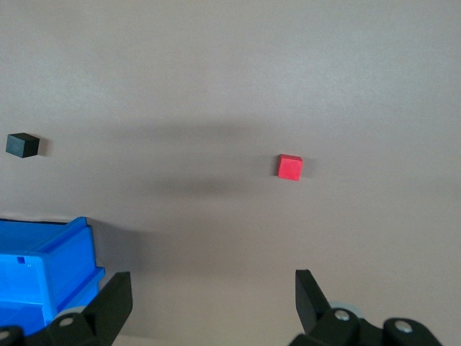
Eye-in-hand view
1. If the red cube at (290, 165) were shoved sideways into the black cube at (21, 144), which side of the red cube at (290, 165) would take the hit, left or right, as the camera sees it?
Left
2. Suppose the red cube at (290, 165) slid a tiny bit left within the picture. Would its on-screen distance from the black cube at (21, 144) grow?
No
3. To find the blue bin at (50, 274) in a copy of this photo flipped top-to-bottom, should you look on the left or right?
Left
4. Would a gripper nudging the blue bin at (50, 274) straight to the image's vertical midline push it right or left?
Right
